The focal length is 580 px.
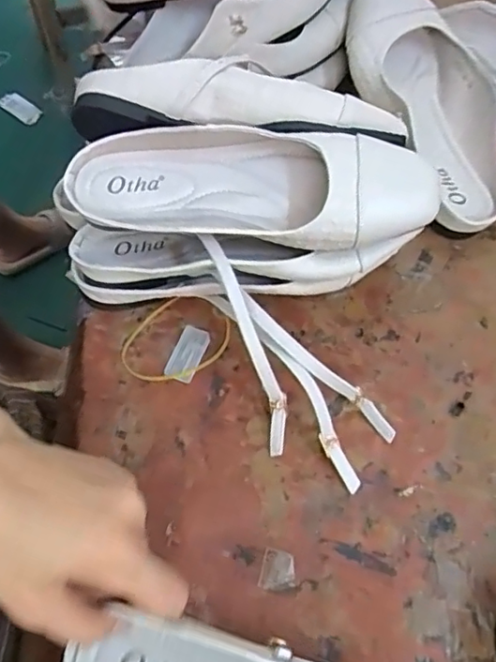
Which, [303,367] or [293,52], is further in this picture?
[293,52]

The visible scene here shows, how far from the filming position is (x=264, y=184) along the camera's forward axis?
1.241 feet

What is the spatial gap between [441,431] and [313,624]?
0.137 metres

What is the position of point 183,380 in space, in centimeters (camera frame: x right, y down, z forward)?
(-4.4, 3.3, 38.7)

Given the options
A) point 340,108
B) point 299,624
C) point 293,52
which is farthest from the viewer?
point 293,52

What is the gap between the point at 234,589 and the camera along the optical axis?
1.087ft

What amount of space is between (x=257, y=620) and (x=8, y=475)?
0.158 metres

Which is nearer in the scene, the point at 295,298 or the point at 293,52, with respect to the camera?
the point at 295,298

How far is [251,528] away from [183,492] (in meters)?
0.045

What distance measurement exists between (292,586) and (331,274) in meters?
0.186

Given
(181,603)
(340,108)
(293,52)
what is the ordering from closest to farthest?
(181,603)
(340,108)
(293,52)

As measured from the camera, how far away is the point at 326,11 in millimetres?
468

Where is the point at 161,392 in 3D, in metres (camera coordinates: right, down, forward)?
(-0.058, 0.040, 0.384)

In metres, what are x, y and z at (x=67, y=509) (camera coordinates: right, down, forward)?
(-0.082, 0.081, 0.264)

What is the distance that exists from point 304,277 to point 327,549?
0.162 m

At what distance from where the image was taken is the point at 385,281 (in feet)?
1.385

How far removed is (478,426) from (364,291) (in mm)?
116

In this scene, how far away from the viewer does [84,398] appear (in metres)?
0.380

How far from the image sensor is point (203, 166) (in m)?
0.379

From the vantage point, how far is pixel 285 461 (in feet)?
1.188

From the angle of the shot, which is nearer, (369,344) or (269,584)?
(269,584)

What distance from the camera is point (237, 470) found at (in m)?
0.360

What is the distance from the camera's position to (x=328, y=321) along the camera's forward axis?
16.03 inches
